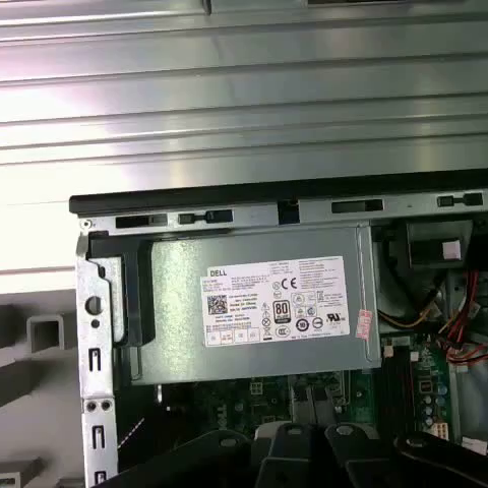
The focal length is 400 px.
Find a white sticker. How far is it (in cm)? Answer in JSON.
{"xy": [276, 300], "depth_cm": 21.6}
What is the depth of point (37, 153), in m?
0.377
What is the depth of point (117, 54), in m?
0.382
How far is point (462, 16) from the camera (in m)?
0.389
